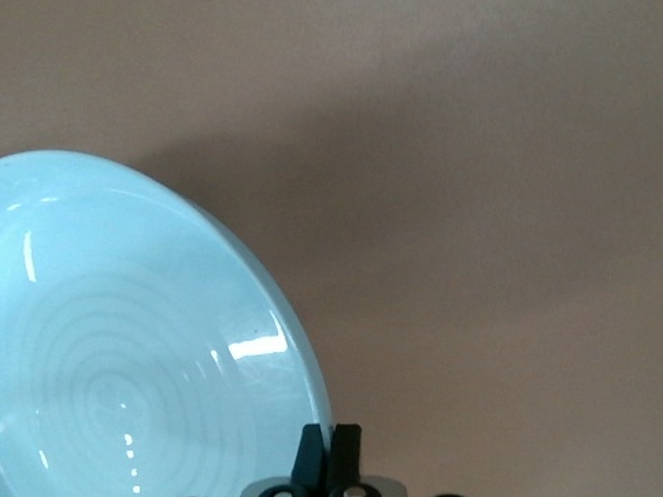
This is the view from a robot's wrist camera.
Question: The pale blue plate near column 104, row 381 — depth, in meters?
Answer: I'd estimate 0.171 meters.

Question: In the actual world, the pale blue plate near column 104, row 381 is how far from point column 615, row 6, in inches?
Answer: About 12.8 inches.

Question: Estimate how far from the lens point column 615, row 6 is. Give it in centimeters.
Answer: I'd estimate 29.9 centimeters.

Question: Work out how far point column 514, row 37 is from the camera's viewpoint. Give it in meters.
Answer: About 0.308 meters from the camera.

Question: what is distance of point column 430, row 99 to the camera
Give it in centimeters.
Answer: Its depth is about 32.3 centimeters.

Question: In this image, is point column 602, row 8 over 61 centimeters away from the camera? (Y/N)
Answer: N

